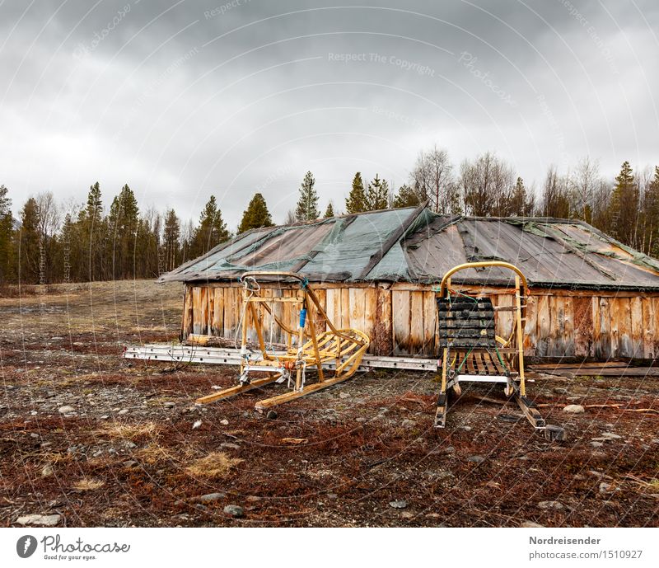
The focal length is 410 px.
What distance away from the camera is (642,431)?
169 inches

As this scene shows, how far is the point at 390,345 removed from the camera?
27.9 ft

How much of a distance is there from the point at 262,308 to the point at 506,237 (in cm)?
643

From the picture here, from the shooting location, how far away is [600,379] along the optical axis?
751 centimetres

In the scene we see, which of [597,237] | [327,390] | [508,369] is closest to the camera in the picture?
[508,369]

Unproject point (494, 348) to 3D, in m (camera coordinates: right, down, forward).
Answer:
(2.21, 0.86, 5.51)

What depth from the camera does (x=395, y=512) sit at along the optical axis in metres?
2.64

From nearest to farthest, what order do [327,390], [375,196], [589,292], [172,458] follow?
[172,458] → [327,390] → [589,292] → [375,196]

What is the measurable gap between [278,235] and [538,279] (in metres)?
7.55

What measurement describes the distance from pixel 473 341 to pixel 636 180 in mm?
38932

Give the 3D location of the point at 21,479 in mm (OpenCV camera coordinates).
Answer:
(-2258, 1429, 3014)

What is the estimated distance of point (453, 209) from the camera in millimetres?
28688

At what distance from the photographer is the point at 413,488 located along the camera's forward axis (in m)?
2.98

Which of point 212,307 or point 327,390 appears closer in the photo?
point 327,390

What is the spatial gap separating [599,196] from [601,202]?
9.86 ft

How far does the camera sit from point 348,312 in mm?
8969

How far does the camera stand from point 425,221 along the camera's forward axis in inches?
404

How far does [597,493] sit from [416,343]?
5.55 m

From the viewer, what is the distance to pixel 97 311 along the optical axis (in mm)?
21234

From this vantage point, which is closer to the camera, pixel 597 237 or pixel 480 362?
pixel 480 362

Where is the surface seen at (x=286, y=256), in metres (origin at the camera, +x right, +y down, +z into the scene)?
(-1.15, -0.73, 10.98)

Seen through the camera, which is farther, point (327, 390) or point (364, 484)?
point (327, 390)

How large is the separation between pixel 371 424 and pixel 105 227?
133ft
